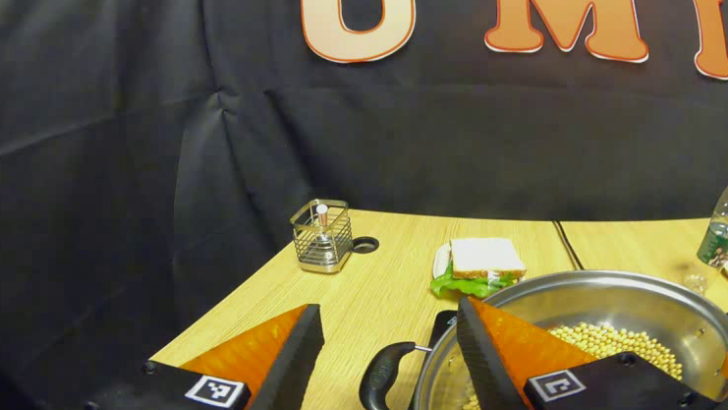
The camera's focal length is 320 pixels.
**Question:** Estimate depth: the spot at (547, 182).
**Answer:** 20.5 in

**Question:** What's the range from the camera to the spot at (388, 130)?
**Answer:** 23.4 in

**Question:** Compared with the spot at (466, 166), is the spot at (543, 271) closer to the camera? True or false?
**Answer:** true

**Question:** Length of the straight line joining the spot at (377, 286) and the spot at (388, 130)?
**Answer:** 13.6 in

